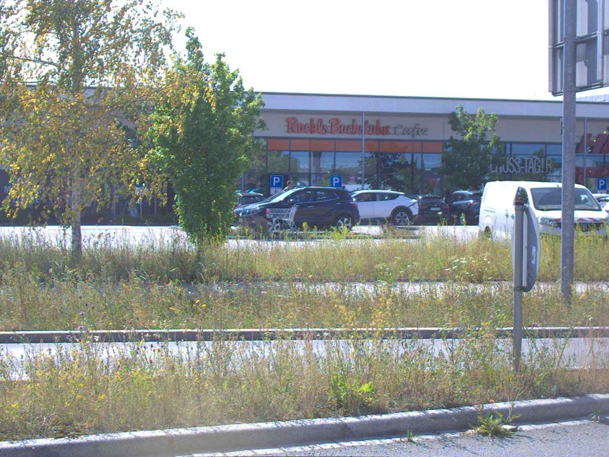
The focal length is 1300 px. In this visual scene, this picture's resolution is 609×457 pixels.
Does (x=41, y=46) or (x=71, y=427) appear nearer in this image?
(x=71, y=427)

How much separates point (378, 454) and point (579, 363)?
2.60 meters

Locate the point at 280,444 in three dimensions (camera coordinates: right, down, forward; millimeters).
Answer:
(-133, 1198, 7288)

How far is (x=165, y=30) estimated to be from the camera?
67.3 feet

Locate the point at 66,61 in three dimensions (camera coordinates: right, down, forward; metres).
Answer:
(-4.01, -2.78, 21.85)

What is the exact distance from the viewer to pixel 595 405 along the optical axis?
8.34m

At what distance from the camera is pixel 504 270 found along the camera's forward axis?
20.2m

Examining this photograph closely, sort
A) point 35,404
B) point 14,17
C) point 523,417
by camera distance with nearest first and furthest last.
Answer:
point 35,404 < point 523,417 < point 14,17

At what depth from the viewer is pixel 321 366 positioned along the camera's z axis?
8158mm

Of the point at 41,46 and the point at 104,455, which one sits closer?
the point at 104,455

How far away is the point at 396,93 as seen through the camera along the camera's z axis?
66691 millimetres

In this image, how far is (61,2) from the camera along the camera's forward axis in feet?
66.5

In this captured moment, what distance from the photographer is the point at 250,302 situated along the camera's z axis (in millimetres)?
14905

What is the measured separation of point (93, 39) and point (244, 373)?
13372mm

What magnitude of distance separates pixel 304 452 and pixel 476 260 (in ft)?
42.0

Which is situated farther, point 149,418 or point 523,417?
point 523,417

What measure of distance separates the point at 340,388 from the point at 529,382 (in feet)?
4.05

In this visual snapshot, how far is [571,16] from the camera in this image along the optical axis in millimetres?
16423

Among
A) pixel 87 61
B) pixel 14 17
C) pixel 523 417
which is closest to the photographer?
pixel 523 417

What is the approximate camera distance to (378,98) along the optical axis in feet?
218

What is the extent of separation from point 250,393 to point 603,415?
2.29 meters

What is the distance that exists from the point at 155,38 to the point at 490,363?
12.5 metres

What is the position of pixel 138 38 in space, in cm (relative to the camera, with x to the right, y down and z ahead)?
(-259, -296, 2038)
